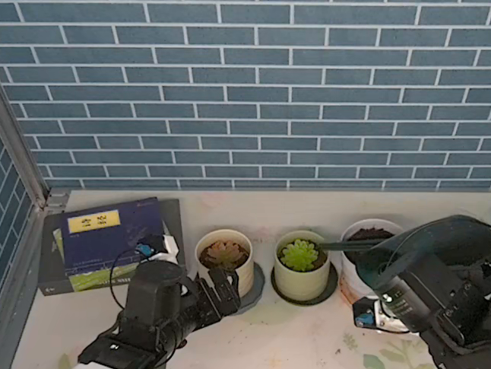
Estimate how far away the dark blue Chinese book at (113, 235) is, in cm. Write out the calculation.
True size ≈ 18.2 cm
Edge pixels: (64, 244), (162, 226)
Apparent size = √((162 - 64)² + (244 - 226)²) = 100 px
Focal length ≈ 560 px
Depth = focal length × true size / apparent size = 560 × 18.2 / 100 = 101.9 cm
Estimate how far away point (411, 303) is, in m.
0.523
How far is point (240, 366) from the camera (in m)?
0.971
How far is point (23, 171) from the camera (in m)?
1.188
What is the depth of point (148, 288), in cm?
63.4
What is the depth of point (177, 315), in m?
0.687
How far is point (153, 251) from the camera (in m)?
0.760
